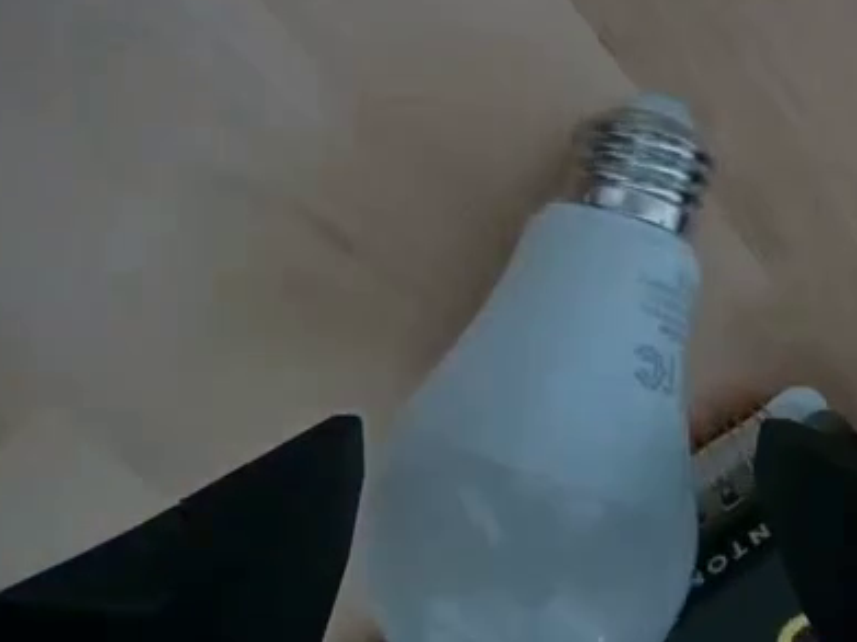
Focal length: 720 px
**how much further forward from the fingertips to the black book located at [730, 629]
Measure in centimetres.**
1.5 centimetres

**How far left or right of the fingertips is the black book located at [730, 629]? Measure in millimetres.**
Right by 36 millimetres

